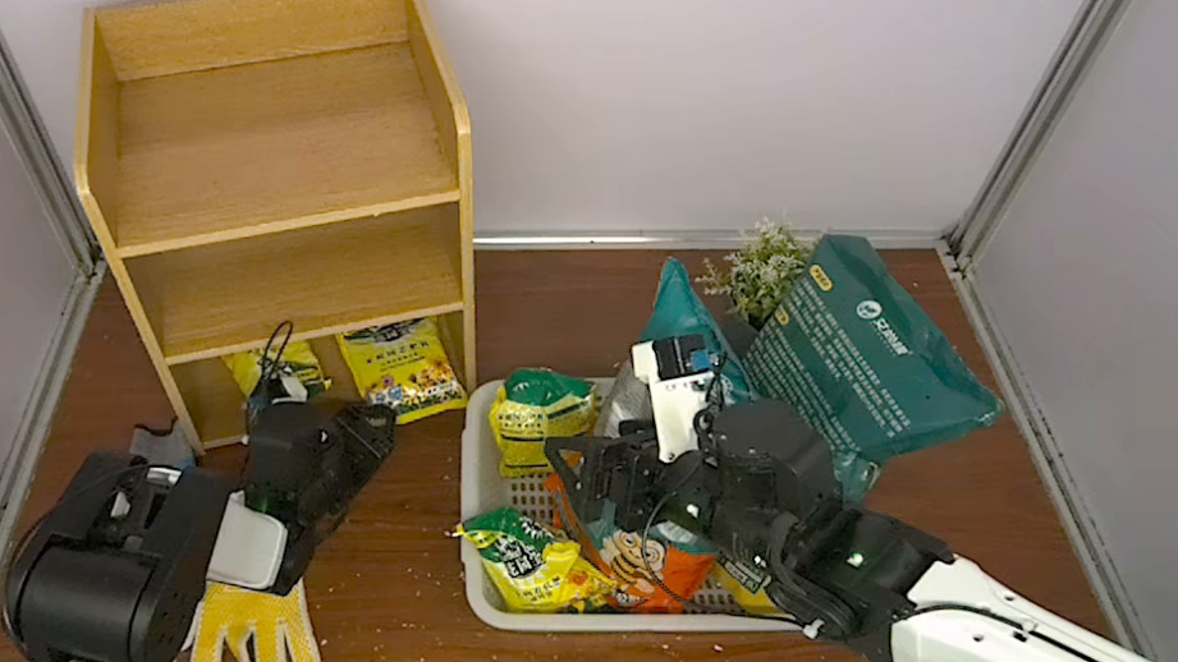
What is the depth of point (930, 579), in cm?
54.9
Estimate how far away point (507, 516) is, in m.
0.843
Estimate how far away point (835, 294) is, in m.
0.832
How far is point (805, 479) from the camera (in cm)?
56.7
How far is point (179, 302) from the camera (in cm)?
95.6
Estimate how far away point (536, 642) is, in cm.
89.2
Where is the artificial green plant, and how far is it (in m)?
(756, 277), 0.968 m
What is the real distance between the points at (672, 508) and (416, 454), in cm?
41.5
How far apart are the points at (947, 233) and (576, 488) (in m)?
0.844
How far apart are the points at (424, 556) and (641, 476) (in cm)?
35.2
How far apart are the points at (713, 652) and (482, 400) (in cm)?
32.8
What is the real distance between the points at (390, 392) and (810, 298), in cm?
45.3
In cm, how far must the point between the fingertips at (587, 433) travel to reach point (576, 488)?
7.8
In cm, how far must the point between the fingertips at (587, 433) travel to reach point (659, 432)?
10.1
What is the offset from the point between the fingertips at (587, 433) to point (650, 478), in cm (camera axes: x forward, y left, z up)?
-9.4, -3.4, -2.2
